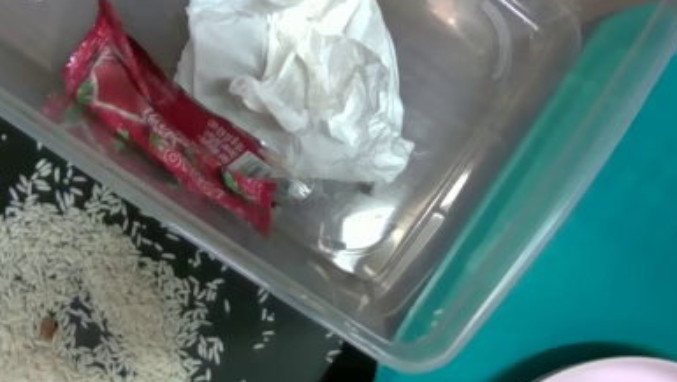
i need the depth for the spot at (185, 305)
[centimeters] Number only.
28.7
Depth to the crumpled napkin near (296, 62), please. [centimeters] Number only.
25.7
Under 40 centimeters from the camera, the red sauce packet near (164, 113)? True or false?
True.
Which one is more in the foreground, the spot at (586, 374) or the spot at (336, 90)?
spot at (336, 90)
